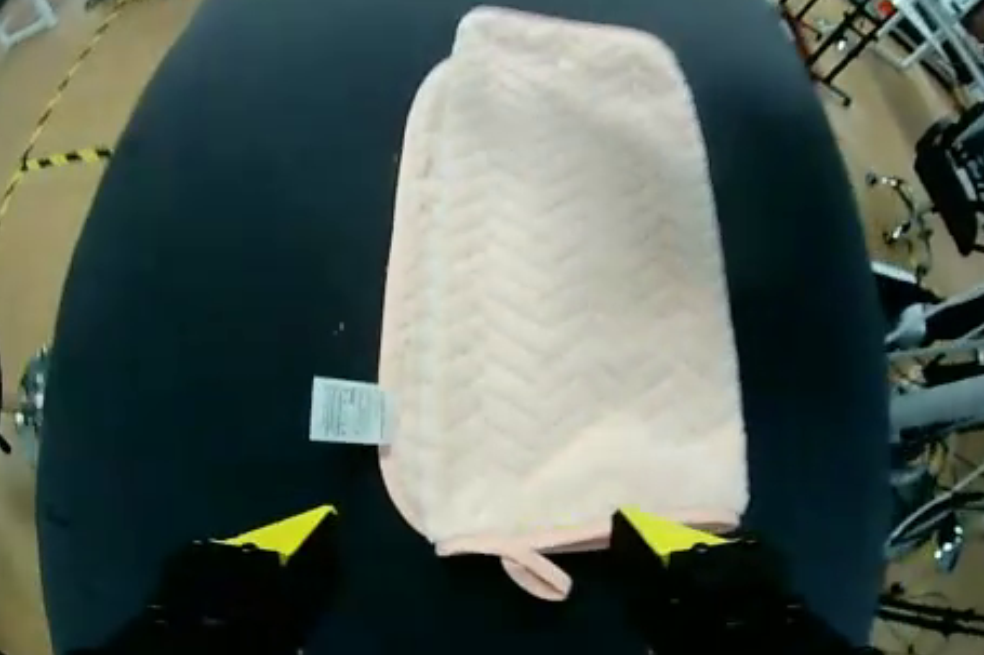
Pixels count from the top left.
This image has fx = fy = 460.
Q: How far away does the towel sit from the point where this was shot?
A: 243 mm.
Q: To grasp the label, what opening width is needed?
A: 37 mm.
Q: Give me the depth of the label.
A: 219 mm.
